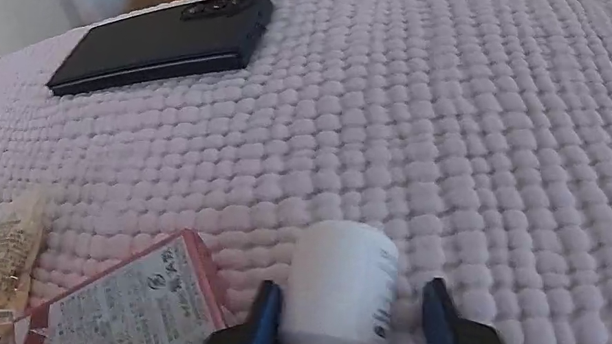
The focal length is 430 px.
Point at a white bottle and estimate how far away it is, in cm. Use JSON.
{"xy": [337, 322], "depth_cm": 9.9}
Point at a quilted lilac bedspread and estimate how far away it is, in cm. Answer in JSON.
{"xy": [513, 143], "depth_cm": 17.1}
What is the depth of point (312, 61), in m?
0.219
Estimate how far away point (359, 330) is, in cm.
10.0
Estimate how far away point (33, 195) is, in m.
0.173
